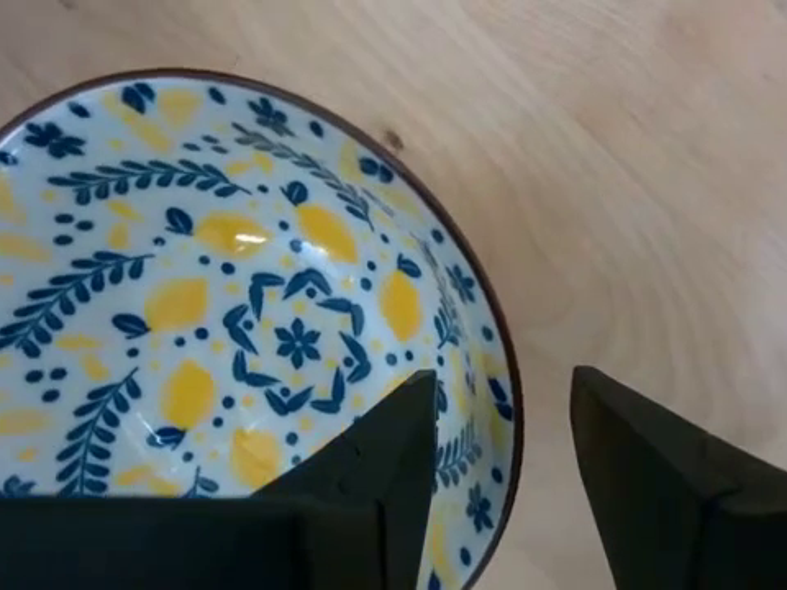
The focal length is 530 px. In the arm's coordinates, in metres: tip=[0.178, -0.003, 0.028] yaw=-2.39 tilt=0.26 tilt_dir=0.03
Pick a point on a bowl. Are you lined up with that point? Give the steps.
Bowl: at (204, 272)
Spot straight below the gripper: (513, 339)
Gap right in the image ≈ -0.083 m
Gap up in the image ≈ 0.018 m
Image right, in the arm's axes = (cos(yaw), sin(yaw)) = (cos(-2.39), sin(-2.39)) = (-0.731, -0.683)
Image up, in the arm's axes = (-sin(yaw), cos(yaw)) = (0.683, -0.731)
Move = gap right · image right + gap up · image up = -0.083 · (-0.731, -0.683) + 0.018 · (0.683, -0.731) = (0.073, 0.044) m
New position = tip + move = (0.178, -0.003) + (0.073, 0.044) = (0.251, 0.041) m
Distance to move = √(0.073² + 0.044²) = 0.085 m
Lined up (within 0.02 m)? 0.085 ≥ 0.02, so no
